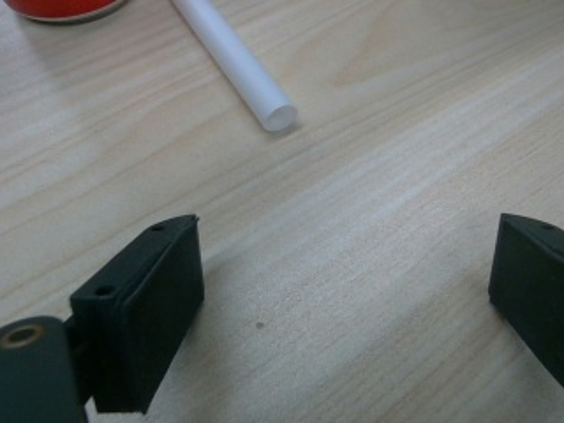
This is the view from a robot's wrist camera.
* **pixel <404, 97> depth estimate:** 0.135 m.
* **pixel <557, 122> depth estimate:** 0.125 m.
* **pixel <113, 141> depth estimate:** 0.134 m.
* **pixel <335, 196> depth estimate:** 0.117 m.
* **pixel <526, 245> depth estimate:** 0.073 m.
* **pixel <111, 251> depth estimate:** 0.114 m.
